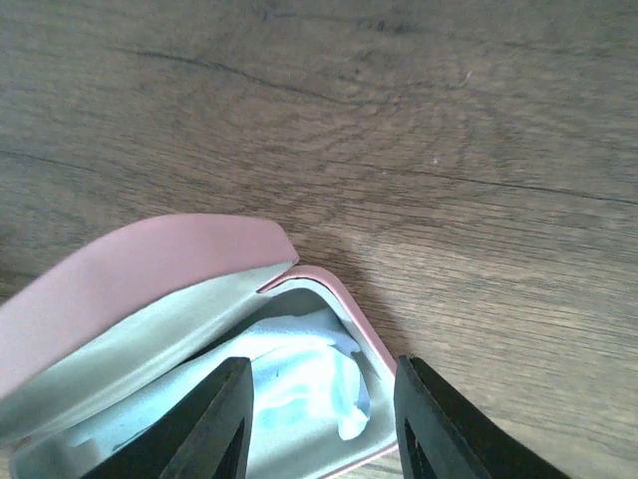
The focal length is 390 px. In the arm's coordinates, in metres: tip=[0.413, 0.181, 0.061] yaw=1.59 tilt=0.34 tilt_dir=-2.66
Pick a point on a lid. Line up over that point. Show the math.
Lid: pixel (127, 306)
Where the gripper would land: (339, 329)
Gap right in the picture ~ -0.034 m
Gap up in the picture ~ 0.025 m
Picture right, in the arm's axes = (cos(yaw), sin(yaw)) = (cos(1.59), sin(1.59)) = (-0.019, 1.000)
Picture up, in the arm's axes = (-sin(yaw), cos(yaw)) = (-1.000, -0.019)
Move = gap right * picture right + gap up * picture up = -0.034 * (-0.019, 1.000) + 0.025 * (-1.000, -0.019) = (-0.024, -0.034) m
Goal = tip + move = (0.413, 0.181) + (-0.024, -0.034) = (0.389, 0.147) m
Length of the move = sqrt((-0.024)**2 + (-0.034)**2) = 0.042 m
Already lined up (within 0.02 m)? 0.042 >= 0.02, so no
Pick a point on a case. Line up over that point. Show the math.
Case: pixel (166, 284)
Where the gripper would land: (339, 329)
Gap right in the picture ~ -0.028 m
Gap up in the picture ~ 0.029 m
Picture right, in the arm's axes = (cos(yaw), sin(yaw)) = (cos(1.59), sin(1.59)) = (-0.019, 1.000)
Picture up, in the arm's axes = (-sin(yaw), cos(yaw)) = (-1.000, -0.019)
Move = gap right * picture right + gap up * picture up = -0.028 * (-0.019, 1.000) + 0.029 * (-1.000, -0.019) = (-0.028, -0.029) m
Goal = tip + move = (0.413, 0.181) + (-0.028, -0.029) = (0.385, 0.152) m
Length of the move = sqrt((-0.028)**2 + (-0.029)**2) = 0.040 m
Already lined up (within 0.02 m)? 0.040 >= 0.02, so no
